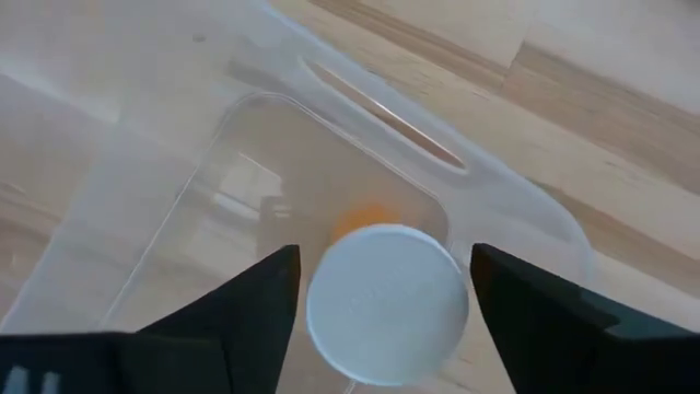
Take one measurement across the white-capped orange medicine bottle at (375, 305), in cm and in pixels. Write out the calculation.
True span ≈ 4.5 cm
Edges: (305, 305), (468, 305)
Apparent span = 468 - 305 = 163 px
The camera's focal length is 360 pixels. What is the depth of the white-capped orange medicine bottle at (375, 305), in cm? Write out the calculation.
Distance from the camera = focal length × true span / apparent span = 360 × 4.5 / 163 = 9.9 cm
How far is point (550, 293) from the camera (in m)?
0.071
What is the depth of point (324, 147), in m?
0.165
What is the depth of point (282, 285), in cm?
8.5
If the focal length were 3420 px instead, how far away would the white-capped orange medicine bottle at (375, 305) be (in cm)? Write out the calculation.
Distance from the camera = focal length × true span / apparent span = 3420 × 4.5 / 163 = 94.4 cm
